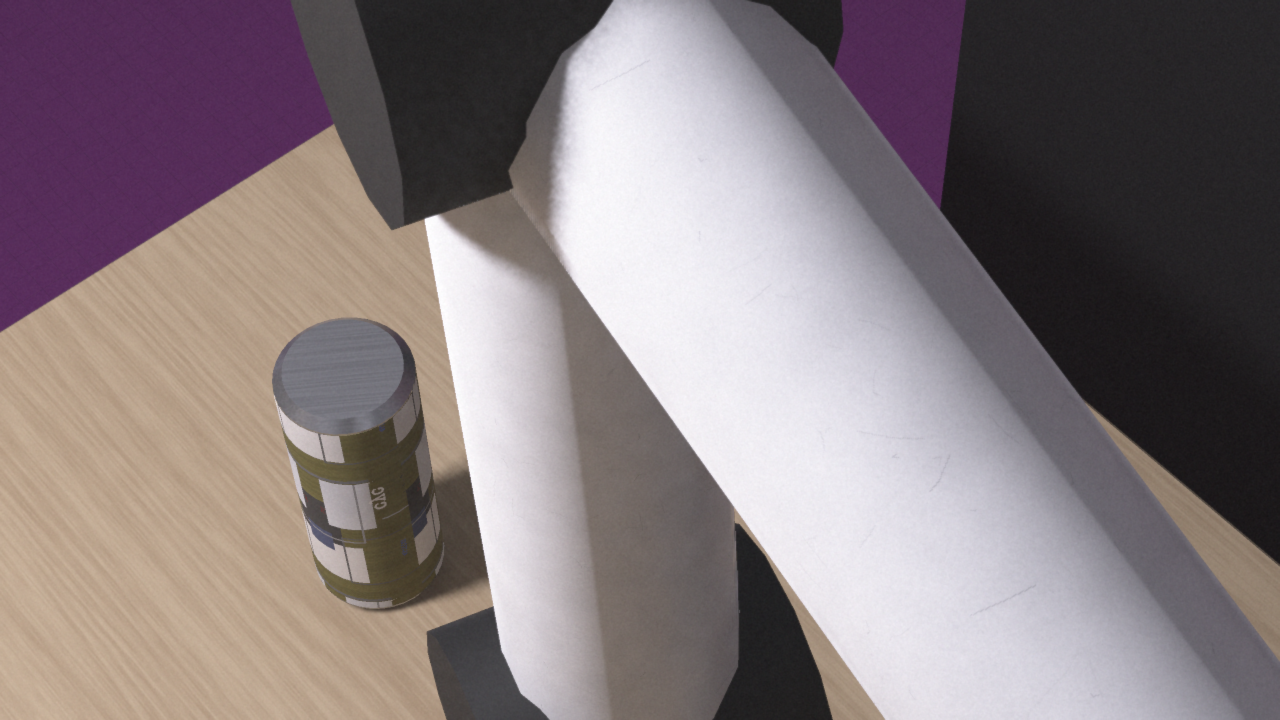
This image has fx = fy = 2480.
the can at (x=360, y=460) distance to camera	915 mm
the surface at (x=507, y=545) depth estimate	677 mm
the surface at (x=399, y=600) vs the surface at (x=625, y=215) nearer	the surface at (x=625, y=215)
